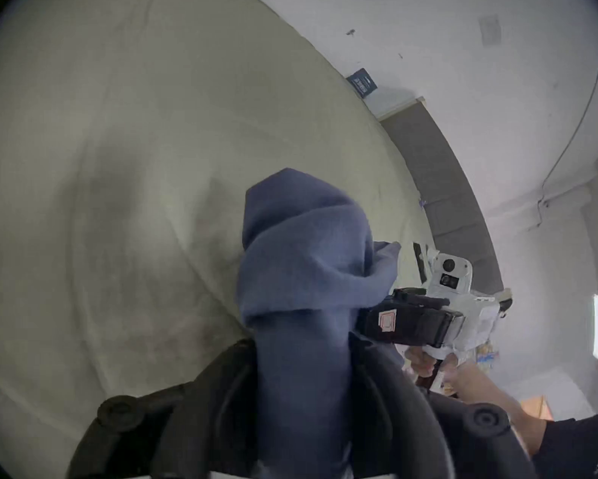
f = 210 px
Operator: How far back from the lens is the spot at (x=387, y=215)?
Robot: It's 44.0 cm away.
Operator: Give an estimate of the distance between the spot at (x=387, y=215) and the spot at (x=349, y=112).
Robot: About 30.9 cm.
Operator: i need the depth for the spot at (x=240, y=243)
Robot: Estimated at 13.3 cm.
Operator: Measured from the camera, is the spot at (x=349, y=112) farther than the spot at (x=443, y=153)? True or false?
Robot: false
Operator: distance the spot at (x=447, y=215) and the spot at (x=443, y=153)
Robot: Just about 33.7 cm.
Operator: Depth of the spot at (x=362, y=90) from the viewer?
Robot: That's 99.4 cm.
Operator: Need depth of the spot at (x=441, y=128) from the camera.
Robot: 127.6 cm from the camera.
